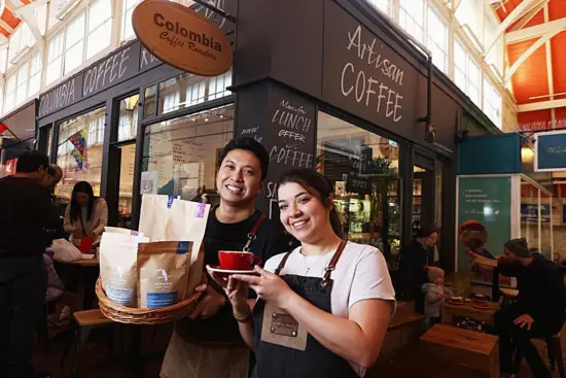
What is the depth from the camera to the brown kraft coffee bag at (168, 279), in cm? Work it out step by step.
Opposite edges: (163, 241), (163, 307)
True size across the line of sight: about 20.0 cm
Apparent size = 307 - 241 = 66 px
Focal length: about 380 px
Distance = focal length * true size / apparent size = 380 * 20.0 / 66 = 115.2 cm
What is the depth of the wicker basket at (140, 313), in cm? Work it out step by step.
Opposite edges: (94, 288), (198, 301)
True size across the line of sight: about 31.3 cm
Apparent size = sqrt((198 - 94)^2 + (301 - 288)^2) = 105 px
Distance = focal length * true size / apparent size = 380 * 31.3 / 105 = 113.3 cm
